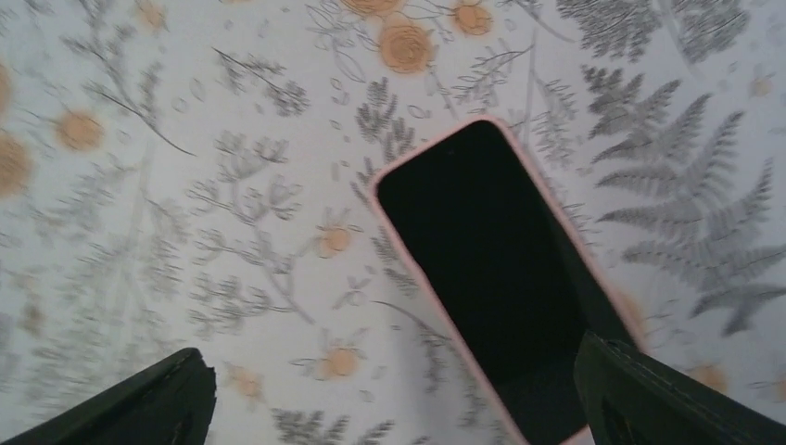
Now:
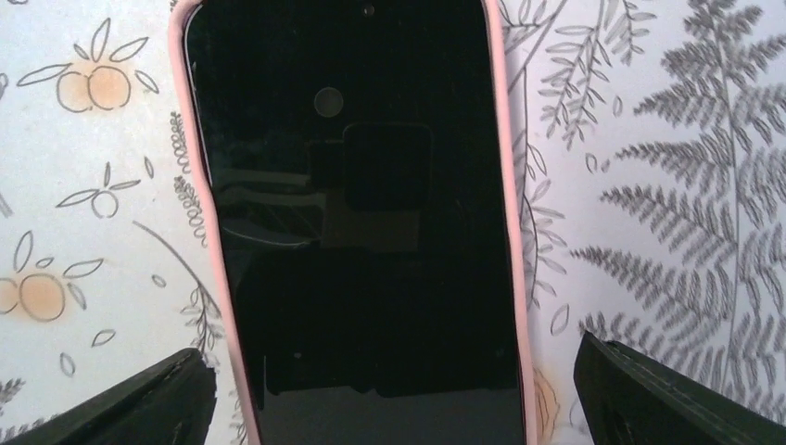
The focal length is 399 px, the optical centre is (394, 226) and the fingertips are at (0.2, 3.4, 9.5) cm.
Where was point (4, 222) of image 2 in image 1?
[311, 327]
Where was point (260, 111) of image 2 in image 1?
[419, 217]
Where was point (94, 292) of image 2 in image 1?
[367, 347]
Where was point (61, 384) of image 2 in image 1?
[366, 409]
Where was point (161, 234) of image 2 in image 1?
[388, 301]
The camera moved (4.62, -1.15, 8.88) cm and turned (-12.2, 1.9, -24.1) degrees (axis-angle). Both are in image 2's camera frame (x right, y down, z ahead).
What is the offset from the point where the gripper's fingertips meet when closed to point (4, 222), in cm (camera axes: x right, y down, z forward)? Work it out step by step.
Same point in image 1: (311, 327)
Lens distortion: small
With the camera's turn undone = (311, 327) rotated by (12.2, -1.9, 24.1) degrees = (283, 198)
Shift in x = 283 - 4 = 279 px
Pixels from centre = 283 - 394 = -111 px
Depth = (focal length × move right - pixels from centre × move ahead) / shift = (399 × 4.62 - (-111) × 8.88) / 279 = (1843.38 - (-985.68)) / 279 = 2829.06 / 279 = 10.1 cm
Right of the camera = (x - centre x) × depth / focal length = (4 - 394) × 10.1 / 399 = -9.9 cm
Down from the camera = (y - centre y) × depth / focal length = (222 - 226) × 10.1 / 399 = -0.1 cm
Offset = (right, down, depth) - fingertips = (-9.9, -0.1, 10.1) - (0.2, 3.4, 9.5) = (-10.1, -3.5, 0.6) cm
Would closing now pinch that exact spot? no
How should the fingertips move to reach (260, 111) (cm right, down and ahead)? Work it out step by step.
Same point in image 1: (419, 217)
Lens distortion: small
With the camera's turn undone = (419, 217) rotated by (12.2, -1.9, 24.1) degrees = (426, 142)
Shift in x = 426 - 260 = 166 px
Pixels from centre = 426 - 394 = 32 px
Depth = (focal length × move right - pixels from centre × move ahead) / shift = (399 × 4.62 - 32 × 8.88) / 166 = (1843.38 - 284.16) / 166 = 1559.22 / 166 = 9.4 cm
Right of the camera = (x - centre x) × depth / focal length = (260 - 394) × 9.4 / 399 = -3.2 cm
Down from the camera = (y - centre y) × depth / focal length = (111 - 226) × 9.4 / 399 = -2.7 cm
Offset = (right, down, depth) - fingertips = (-3.2, -2.7, 9.4) - (0.2, 3.4, 9.5) = (-3.4, -6.1, -0.1) cm
Would closing now pinch that exact spot? no
